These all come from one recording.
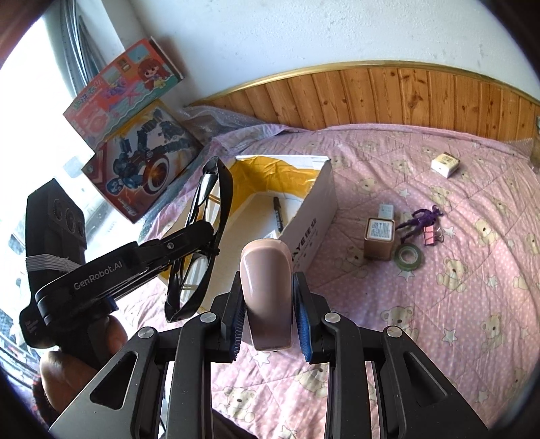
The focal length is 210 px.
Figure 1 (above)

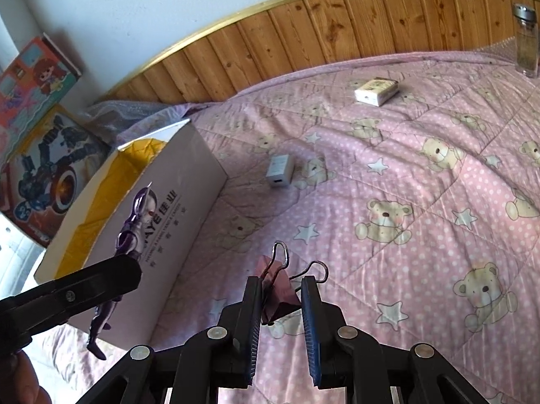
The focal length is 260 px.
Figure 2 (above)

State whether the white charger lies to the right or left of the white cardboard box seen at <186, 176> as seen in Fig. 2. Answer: Right
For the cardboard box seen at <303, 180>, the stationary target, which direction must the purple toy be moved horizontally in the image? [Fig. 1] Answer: Left
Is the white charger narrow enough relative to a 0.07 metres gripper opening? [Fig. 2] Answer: Yes
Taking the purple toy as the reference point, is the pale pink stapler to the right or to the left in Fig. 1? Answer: Left
